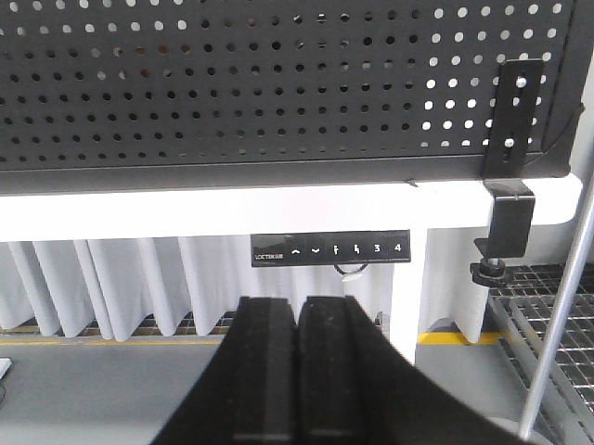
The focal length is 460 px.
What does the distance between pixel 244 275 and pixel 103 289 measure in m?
0.39

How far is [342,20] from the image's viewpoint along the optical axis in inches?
12.89

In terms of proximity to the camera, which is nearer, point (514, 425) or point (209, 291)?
point (514, 425)

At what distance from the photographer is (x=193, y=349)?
136.7cm

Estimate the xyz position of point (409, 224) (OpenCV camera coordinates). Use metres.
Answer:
(0.093, 0.013, 0.374)

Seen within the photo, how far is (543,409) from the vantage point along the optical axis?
1.10 meters

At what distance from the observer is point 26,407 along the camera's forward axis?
1219 millimetres

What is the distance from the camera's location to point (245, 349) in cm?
9.0

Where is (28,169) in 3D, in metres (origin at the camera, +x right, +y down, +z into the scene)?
(-0.222, -0.033, 0.386)

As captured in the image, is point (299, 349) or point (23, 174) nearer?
point (299, 349)

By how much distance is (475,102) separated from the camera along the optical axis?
35.3 cm

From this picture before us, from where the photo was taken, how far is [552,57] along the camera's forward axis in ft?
1.10

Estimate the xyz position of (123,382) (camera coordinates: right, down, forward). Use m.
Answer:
(-0.471, 0.479, 1.274)

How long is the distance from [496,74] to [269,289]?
1.10 metres

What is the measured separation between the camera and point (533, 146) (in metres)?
0.37

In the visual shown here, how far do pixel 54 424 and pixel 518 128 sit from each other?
128.0 centimetres

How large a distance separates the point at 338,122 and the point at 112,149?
184 millimetres

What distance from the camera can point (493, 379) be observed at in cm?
124.0

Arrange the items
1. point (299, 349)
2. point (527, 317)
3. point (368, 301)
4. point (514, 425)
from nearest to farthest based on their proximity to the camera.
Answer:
point (299, 349)
point (514, 425)
point (527, 317)
point (368, 301)

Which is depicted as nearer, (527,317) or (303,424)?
(303,424)

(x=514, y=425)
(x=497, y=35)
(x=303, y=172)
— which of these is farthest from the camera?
(x=514, y=425)

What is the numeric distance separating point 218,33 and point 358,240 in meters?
0.19

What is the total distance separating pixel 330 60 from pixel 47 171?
9.83 inches
